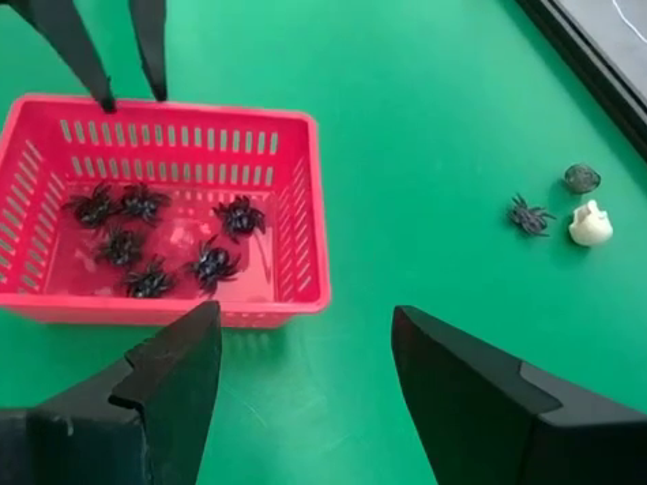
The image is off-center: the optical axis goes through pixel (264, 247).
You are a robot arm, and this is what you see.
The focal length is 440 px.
Q: the fingertips are the origin. camera axes are x right, y down, z forward. where is the spider, in mm?
A: 167, -39, 186
Q: Relative to the gripper's fingertips, what are the x, y and z of the skull? Camera axes x right, y down, z forward; units mm.
A: 196, -34, 172
